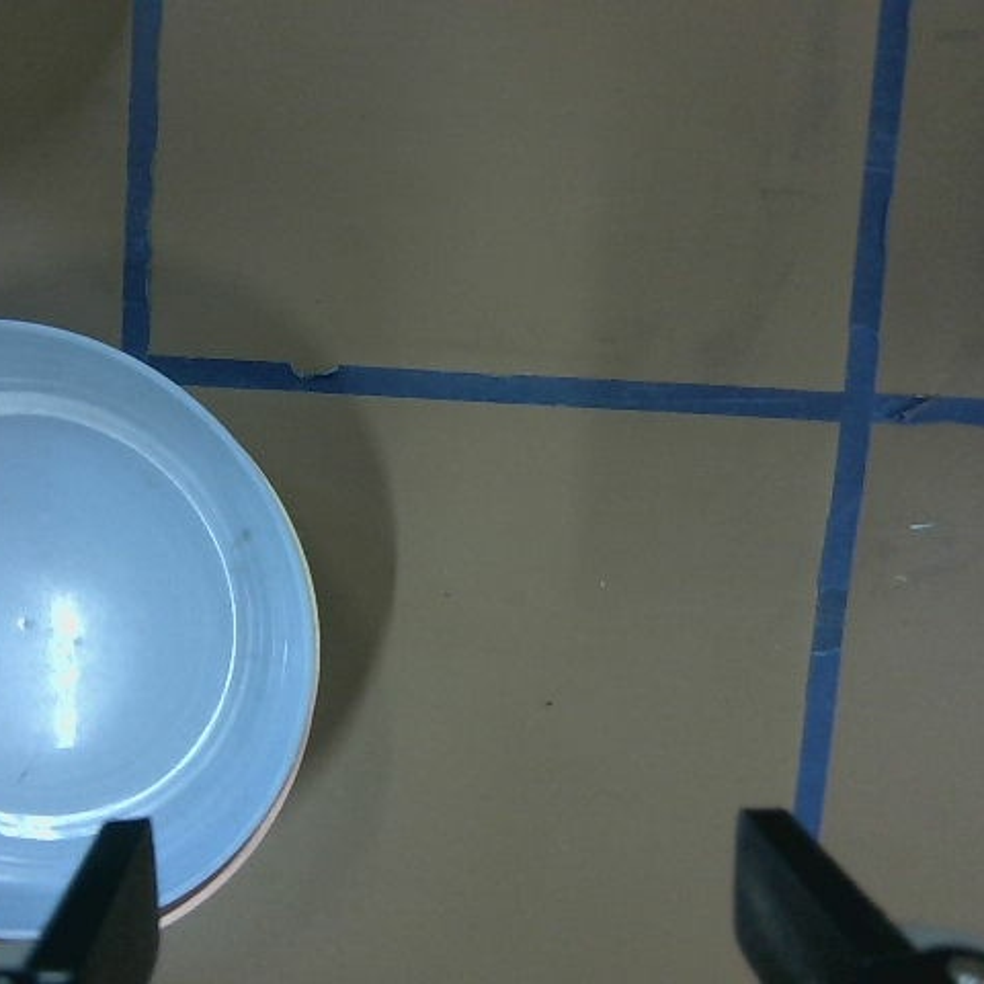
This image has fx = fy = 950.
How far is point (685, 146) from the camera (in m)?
0.315
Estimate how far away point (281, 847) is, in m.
0.351
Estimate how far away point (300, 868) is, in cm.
35.0
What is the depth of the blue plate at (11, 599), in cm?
31.4
